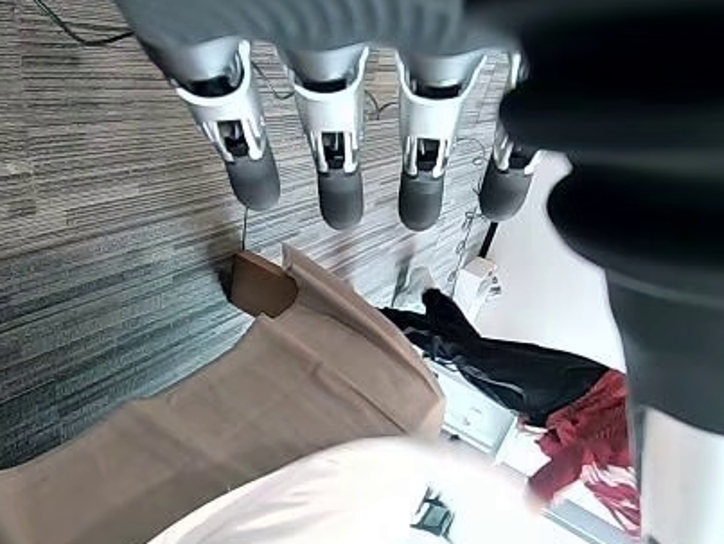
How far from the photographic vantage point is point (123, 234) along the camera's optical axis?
0.859 m

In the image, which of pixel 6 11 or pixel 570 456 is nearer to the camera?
pixel 6 11

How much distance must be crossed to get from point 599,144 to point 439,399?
0.830 meters

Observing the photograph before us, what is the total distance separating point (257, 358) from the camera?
0.808 meters

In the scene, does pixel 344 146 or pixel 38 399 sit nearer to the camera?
pixel 344 146

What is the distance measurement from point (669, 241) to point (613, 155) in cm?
1.3

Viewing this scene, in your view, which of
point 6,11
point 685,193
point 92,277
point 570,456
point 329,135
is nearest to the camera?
point 685,193

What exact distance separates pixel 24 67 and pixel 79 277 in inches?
10.99

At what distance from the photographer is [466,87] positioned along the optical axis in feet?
0.485

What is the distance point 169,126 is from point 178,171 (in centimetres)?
7.1

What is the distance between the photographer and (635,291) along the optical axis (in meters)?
0.082

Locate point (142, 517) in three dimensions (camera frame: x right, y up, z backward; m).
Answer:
(-0.212, -0.239, -0.544)

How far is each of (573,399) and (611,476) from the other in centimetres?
30.1

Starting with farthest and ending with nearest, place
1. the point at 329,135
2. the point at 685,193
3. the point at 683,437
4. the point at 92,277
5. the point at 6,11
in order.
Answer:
the point at 92,277, the point at 6,11, the point at 329,135, the point at 683,437, the point at 685,193

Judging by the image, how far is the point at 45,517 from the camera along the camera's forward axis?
52.6 centimetres

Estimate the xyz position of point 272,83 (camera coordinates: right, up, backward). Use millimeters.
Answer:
(-140, 300, -969)

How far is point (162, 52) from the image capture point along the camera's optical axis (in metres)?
0.113

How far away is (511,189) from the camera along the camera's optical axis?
169mm

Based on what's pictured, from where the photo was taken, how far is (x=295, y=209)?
45.56 inches

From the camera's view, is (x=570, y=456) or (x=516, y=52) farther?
(x=570, y=456)

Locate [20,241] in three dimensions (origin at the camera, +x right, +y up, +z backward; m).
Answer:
(-0.413, 0.033, -0.743)

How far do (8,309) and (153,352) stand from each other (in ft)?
0.871

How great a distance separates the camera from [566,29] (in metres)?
0.067
